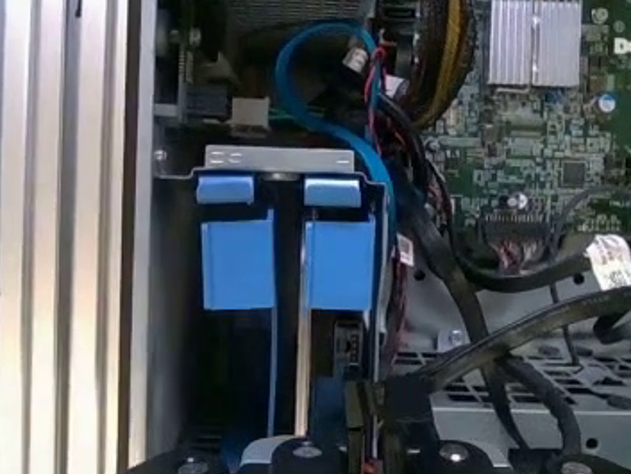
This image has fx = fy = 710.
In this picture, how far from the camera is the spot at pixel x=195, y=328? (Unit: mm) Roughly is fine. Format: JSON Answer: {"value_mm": 288}
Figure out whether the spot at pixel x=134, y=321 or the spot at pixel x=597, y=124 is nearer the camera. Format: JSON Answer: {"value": "spot at pixel x=134, y=321"}
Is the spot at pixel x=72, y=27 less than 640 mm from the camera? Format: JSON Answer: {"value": true}
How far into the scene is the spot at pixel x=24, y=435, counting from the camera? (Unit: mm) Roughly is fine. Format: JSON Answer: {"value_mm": 375}
